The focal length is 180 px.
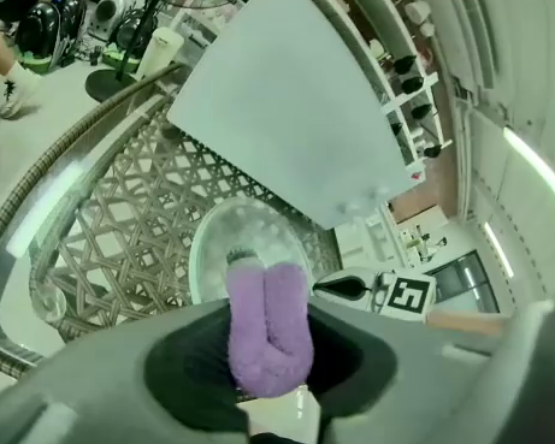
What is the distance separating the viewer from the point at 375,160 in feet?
1.00

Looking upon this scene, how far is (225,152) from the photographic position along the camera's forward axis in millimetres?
277

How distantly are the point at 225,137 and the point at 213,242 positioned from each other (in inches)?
6.28

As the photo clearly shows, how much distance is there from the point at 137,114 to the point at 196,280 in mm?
259

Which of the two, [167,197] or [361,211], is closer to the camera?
[167,197]

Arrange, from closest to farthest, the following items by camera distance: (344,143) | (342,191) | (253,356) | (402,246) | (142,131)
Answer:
1. (253,356)
2. (142,131)
3. (344,143)
4. (342,191)
5. (402,246)

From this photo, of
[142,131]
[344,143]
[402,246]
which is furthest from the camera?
[402,246]

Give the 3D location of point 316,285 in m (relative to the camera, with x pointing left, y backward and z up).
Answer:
(-0.072, -0.330, -0.119)

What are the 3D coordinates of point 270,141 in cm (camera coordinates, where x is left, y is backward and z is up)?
(1.1, -26.8, 12.6)

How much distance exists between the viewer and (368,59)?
47.84 inches

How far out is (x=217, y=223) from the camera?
23.9 cm

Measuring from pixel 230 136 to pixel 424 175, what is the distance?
10.474 feet

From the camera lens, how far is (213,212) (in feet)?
0.75

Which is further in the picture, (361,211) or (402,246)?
(402,246)

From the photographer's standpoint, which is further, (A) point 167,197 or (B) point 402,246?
(B) point 402,246

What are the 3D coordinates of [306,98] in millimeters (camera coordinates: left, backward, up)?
(-41, -212, 166)

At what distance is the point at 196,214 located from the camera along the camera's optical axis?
0.24 meters

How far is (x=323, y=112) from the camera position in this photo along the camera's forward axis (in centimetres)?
23.1

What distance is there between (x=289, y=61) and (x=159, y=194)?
0.761ft

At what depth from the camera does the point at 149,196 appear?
0.19 meters

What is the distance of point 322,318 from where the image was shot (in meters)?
0.07

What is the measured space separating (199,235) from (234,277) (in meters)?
0.14

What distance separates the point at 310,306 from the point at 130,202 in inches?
8.24
